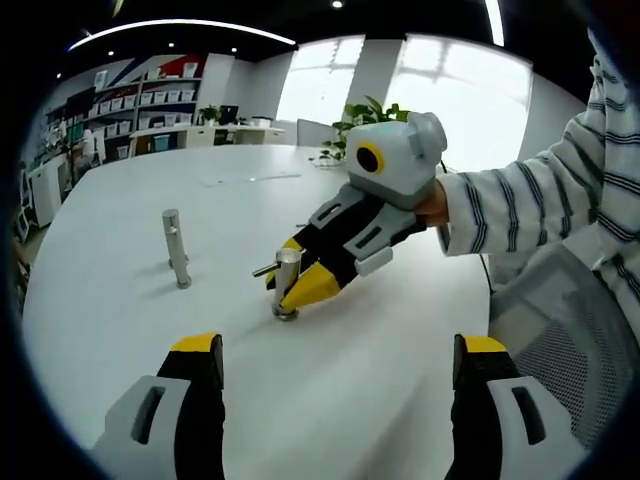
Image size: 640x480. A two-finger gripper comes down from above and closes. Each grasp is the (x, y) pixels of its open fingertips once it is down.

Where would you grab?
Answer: [[150, 263], [204, 249]]

